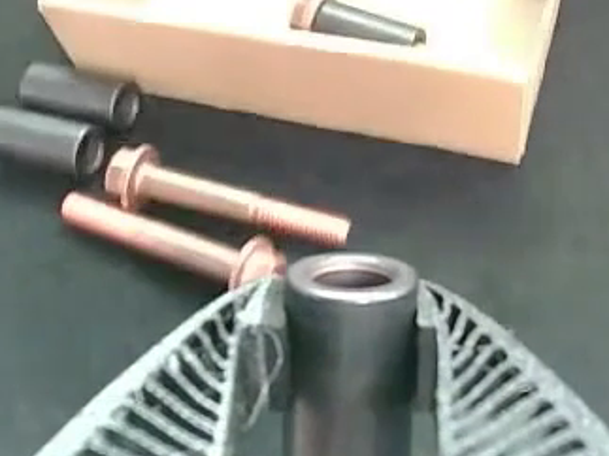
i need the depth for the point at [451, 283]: The scene depth at the point at [451, 283] is 10.0 inches.
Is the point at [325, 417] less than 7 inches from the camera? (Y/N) Y
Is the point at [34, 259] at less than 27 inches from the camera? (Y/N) Y
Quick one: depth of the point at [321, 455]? The camera sees the point at [321, 455] at a depth of 4.9 inches.
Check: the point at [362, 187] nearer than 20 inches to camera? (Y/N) Y
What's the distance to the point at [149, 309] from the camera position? The point at [149, 309] appears at a camera distance of 10.5 inches.
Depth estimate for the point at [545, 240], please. The point at [545, 240] sits 10.1 inches from the camera.
